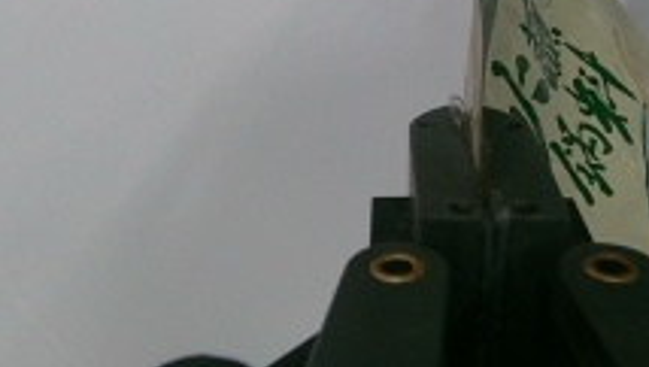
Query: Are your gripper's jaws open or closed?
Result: The jaws are closed, with their tips pressed together.
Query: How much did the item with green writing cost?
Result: I can't tell its price from this photo.
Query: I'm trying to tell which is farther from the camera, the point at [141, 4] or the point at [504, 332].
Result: the point at [141, 4]
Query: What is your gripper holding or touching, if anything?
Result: A pale packet with green writing
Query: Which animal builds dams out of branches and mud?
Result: Beavers build dams out of branches and mud.
